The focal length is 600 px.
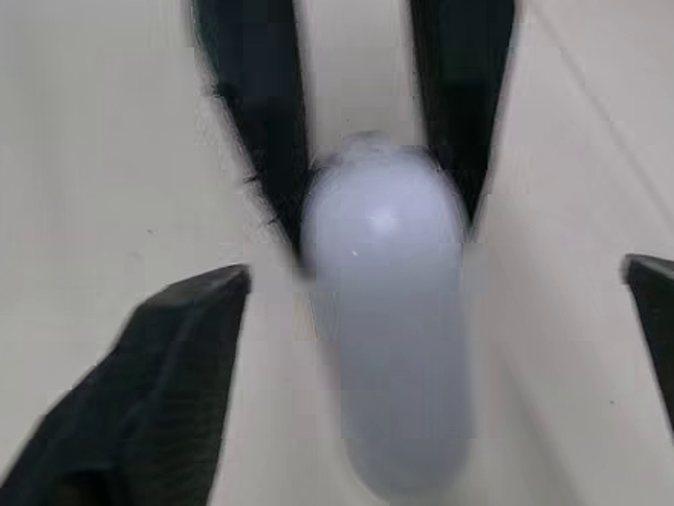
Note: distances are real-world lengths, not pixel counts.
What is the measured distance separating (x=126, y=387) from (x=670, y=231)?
0.249m

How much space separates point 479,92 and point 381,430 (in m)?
0.055

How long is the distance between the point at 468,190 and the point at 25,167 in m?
0.177

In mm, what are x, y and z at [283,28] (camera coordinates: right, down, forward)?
(-8, -36, 94)

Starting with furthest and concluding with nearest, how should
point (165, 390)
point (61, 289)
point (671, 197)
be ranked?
1. point (671, 197)
2. point (61, 289)
3. point (165, 390)

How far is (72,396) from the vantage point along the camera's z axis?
0.068 meters

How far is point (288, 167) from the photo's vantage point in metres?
0.095

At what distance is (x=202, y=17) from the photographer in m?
0.091

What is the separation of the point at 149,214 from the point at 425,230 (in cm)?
15.8

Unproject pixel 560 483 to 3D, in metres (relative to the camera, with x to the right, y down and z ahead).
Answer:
(0.072, 0.074, 0.188)

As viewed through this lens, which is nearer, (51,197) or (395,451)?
(395,451)

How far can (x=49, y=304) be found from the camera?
0.195 meters

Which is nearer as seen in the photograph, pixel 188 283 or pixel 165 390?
pixel 165 390

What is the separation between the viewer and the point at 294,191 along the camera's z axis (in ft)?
0.311

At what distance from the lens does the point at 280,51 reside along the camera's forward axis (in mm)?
94

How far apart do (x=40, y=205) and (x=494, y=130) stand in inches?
6.71

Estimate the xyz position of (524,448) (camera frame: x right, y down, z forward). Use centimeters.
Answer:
(6.2, 6.4, 19.2)

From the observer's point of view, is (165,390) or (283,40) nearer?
(165,390)

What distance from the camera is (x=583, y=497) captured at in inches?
7.30

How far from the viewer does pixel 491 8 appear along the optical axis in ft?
0.308

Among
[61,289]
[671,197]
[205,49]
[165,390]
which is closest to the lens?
[165,390]

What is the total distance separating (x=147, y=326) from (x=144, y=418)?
0.015 metres

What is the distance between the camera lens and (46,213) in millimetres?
209
